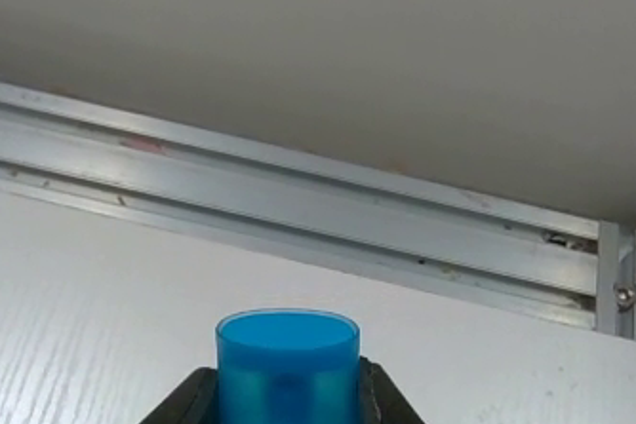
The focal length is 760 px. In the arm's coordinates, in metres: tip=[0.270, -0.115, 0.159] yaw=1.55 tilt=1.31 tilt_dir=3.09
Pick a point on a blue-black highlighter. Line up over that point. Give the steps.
Blue-black highlighter: at (286, 362)
Going straight down, the gripper lands at: (291, 383)
Offset right in the image ≈ -0.002 m
Offset up in the image ≈ -0.004 m
Image right, in the arm's axes = (cos(yaw), sin(yaw)) = (cos(1.55), sin(1.55)) = (0.021, 1.000)
Image up, in the arm's axes = (-sin(yaw), cos(yaw)) = (-1.000, 0.021)
Move = offset right * image right + offset up * image up = -0.002 * (0.021, 1.000) + (-0.004) * (-1.000, 0.021) = (0.004, -0.002) m
Target = tip + move = (0.270, -0.115) + (0.004, -0.002) = (0.274, -0.117) m
Distance to move = sqrt(0.004^2 + (-0.002)^2) = 0.004 m
Lined up to begin with (within 0.02 m)? 0.004 < 0.02, so yes
